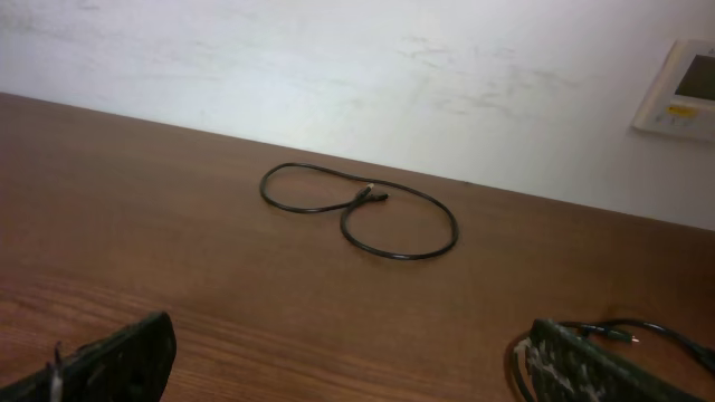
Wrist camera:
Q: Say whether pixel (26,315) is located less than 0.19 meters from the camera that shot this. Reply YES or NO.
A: NO
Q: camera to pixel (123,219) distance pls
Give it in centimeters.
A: 39.9 centimeters
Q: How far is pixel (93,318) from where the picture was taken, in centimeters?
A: 28.5 centimeters
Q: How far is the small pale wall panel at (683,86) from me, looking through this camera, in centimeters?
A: 50.4 centimeters
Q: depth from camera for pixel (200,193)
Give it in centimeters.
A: 46.8 centimeters
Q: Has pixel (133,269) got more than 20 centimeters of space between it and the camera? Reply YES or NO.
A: YES
